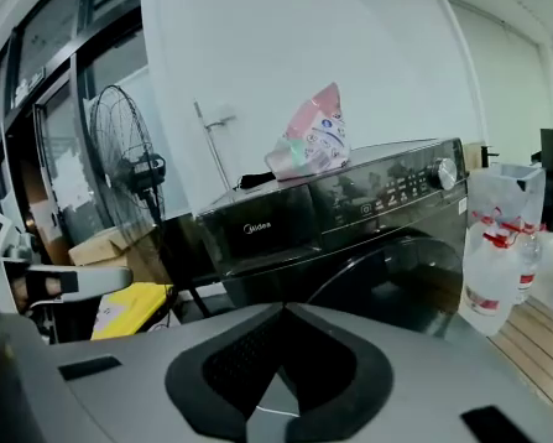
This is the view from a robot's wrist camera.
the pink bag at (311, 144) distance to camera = 30.5 centimetres
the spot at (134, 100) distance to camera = 106.6 centimetres
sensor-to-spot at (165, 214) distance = 139.2 centimetres
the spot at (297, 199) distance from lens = 29.8 centimetres
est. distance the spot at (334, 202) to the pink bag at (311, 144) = 11.0 centimetres
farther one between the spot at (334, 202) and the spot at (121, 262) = The spot at (121, 262)
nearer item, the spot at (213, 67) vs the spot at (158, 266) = The spot at (213, 67)
